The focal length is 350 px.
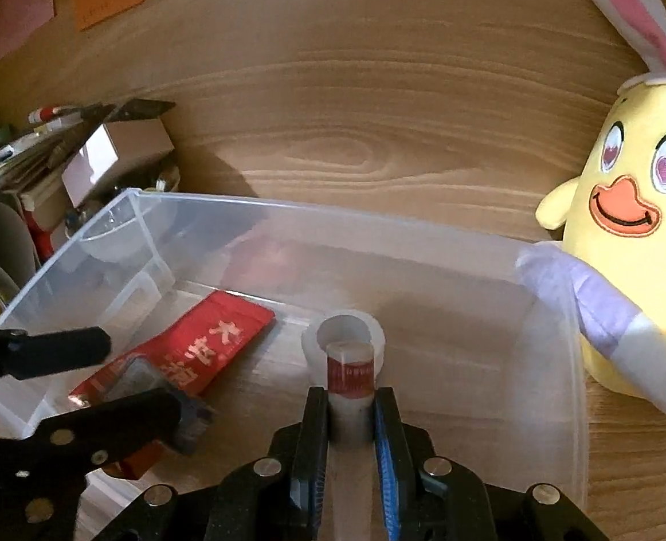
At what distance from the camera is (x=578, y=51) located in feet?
0.51

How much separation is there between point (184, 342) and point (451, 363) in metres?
0.15

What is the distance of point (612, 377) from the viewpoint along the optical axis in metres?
0.12

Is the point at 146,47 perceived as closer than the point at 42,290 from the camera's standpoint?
No

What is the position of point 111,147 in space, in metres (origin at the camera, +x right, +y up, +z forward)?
(-0.158, 0.093, 0.207)

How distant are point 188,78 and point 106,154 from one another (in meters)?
0.09

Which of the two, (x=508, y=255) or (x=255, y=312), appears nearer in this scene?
(x=508, y=255)

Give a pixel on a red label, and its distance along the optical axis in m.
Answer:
[349,384], 0.111 m

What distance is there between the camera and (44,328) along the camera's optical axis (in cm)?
15.1

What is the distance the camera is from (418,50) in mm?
193

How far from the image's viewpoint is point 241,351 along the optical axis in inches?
7.70

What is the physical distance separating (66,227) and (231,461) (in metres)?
0.24

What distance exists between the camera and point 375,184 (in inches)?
10.46

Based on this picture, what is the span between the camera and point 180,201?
0.19 meters

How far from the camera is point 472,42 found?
0.586 feet

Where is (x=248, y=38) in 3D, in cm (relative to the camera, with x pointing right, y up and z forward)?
(-6.1, 16.8, 20.9)

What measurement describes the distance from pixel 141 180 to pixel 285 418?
21.8 cm

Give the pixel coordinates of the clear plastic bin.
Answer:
[576, 368]
